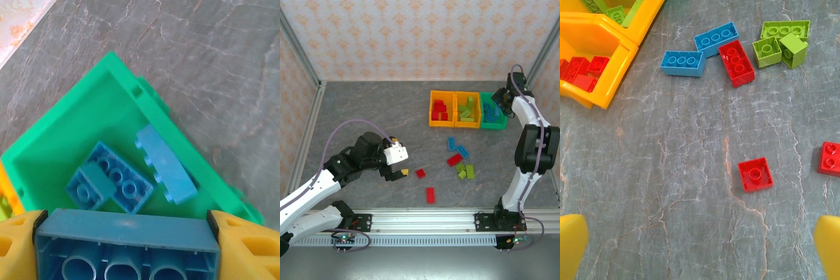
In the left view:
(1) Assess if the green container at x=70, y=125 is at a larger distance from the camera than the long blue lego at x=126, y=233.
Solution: yes
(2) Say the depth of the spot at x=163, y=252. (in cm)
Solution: 7.3 centimetres from the camera.
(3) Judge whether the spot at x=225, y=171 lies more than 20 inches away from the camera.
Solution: no
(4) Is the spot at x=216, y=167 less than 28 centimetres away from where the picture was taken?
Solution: yes
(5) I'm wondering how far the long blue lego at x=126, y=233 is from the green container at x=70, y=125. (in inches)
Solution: Just about 4.5 inches.
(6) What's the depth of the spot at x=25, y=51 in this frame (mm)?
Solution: 276 millimetres or so.
